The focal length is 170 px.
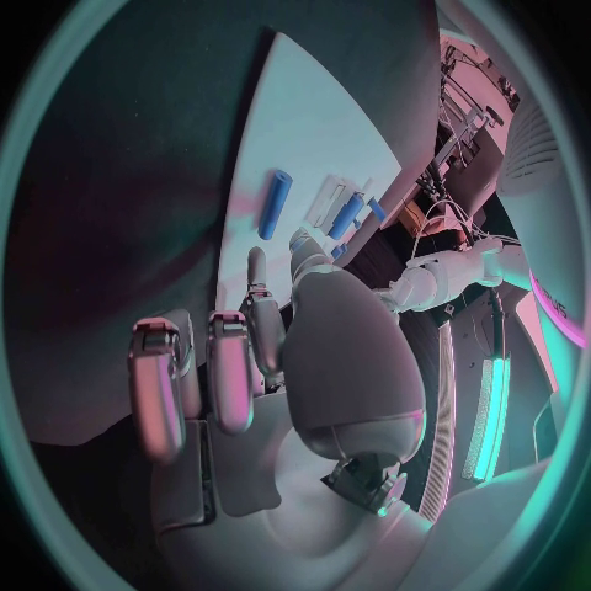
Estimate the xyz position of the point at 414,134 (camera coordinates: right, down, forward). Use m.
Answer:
(0.235, -0.246, 0.207)

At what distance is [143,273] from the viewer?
0.311ft

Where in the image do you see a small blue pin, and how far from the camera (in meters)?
(275, 202), 0.119 meters

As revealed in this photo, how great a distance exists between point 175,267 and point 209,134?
0.09m

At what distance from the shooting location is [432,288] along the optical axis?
0.31 meters

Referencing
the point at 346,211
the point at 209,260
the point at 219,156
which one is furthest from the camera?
the point at 346,211

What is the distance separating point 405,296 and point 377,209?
0.18m

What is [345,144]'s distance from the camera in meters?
0.14

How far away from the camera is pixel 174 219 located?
89 millimetres

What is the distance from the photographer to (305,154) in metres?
0.12

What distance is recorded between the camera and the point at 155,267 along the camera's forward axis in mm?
101

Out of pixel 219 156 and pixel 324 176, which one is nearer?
pixel 219 156

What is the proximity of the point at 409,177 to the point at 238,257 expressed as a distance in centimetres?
57.2

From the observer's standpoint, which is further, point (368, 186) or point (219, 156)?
point (368, 186)

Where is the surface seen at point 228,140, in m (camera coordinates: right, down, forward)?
(-0.037, -0.073, 0.077)

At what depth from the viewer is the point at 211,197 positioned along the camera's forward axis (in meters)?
0.10

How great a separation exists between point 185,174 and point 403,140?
0.33 metres

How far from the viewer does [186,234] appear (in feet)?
0.34
